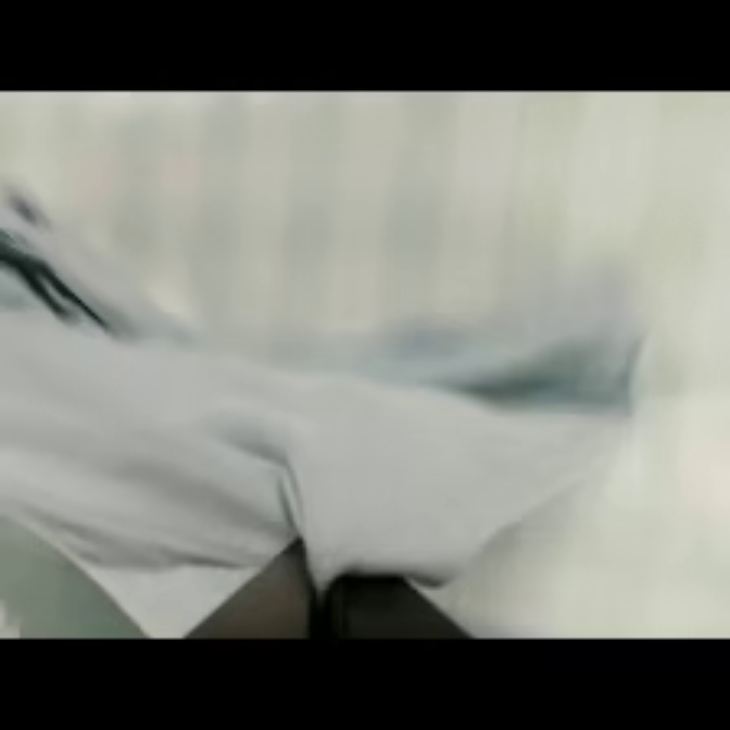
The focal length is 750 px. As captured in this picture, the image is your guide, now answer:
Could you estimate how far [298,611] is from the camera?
14.7cm

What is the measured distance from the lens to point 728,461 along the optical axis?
39.1 centimetres

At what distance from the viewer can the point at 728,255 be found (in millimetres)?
391

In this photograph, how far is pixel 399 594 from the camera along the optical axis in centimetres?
14.9

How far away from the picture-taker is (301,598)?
0.501 feet
